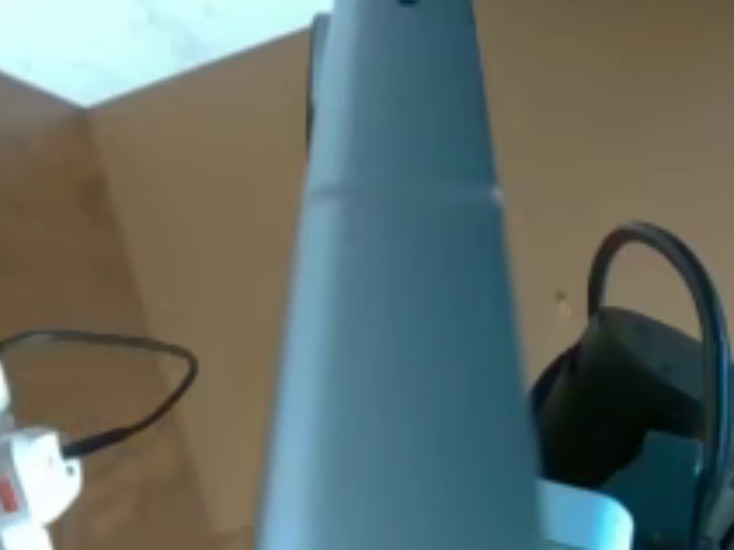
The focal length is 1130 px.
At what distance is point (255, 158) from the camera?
1.049 meters

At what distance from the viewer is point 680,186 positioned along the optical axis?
0.978m

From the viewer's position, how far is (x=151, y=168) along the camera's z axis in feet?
3.482

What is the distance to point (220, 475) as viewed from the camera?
1061 mm

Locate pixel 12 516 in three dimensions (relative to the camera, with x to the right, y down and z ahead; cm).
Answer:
(-18.5, 12.6, 58.5)

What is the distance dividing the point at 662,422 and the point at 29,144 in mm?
734

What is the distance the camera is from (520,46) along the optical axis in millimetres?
999

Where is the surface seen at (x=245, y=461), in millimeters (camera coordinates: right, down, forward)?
(-114, 176, 1060)

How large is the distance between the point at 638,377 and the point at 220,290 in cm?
81.4

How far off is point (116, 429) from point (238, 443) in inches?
8.29

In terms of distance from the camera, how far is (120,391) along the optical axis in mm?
928

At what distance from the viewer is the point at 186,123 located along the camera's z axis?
41.70 inches

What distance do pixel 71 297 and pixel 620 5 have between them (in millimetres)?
526

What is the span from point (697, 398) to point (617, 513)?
9.0 cm

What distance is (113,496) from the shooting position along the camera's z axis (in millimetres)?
838

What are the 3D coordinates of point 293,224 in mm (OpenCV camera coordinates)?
(-67, -45, 1043)

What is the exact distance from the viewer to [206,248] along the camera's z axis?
1.054 m
